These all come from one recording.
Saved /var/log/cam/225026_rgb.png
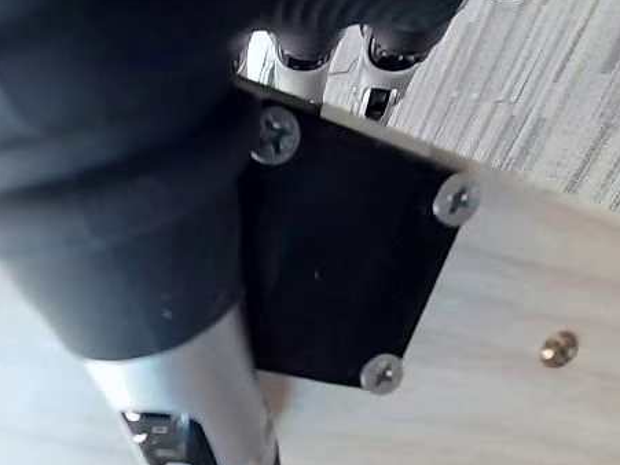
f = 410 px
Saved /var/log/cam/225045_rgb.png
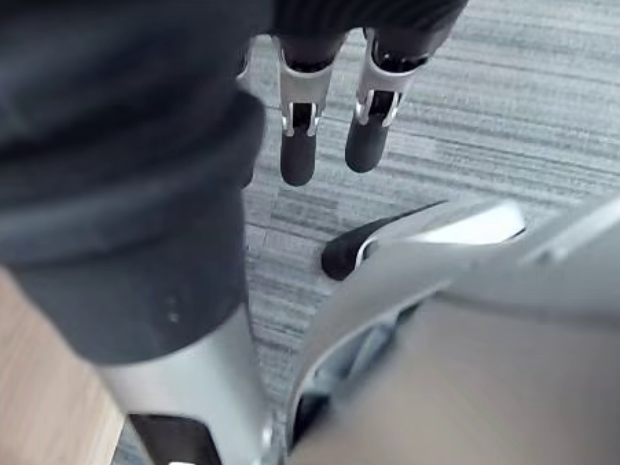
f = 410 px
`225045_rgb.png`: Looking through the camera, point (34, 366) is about 51.5 cm away.
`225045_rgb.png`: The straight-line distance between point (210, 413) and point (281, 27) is 6.3 cm.
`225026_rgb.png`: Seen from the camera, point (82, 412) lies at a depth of 8.5 cm.
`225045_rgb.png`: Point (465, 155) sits 61.2 cm from the camera.
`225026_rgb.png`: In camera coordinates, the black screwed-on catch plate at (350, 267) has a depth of 8.5 cm.
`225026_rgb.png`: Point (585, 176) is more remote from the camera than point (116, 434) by 84.7 cm.
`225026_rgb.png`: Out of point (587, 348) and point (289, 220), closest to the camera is point (289, 220).
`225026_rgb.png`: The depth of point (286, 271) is 8.1 cm.
